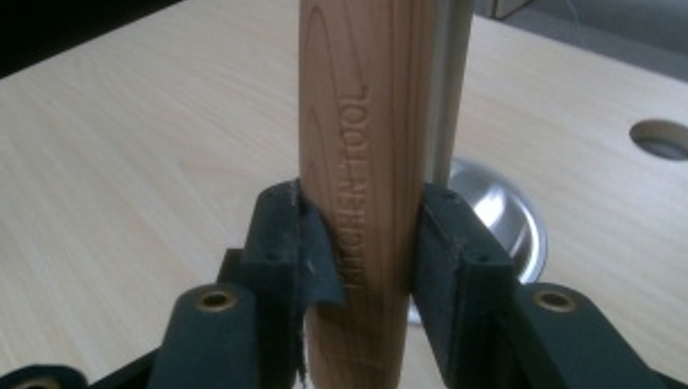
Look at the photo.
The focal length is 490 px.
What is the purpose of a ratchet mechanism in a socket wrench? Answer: Turning fasteners without repositioning the wrench
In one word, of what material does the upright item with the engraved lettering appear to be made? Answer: Wood
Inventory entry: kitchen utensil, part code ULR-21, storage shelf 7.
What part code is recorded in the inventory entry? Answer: The recorded part code is ULR-21.
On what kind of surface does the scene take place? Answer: A pale, wood-grained tabletop
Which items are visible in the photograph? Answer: Gripper jaws, engraved handle, shiny round object, tabletop
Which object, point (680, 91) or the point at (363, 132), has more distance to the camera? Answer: Point (680, 91)
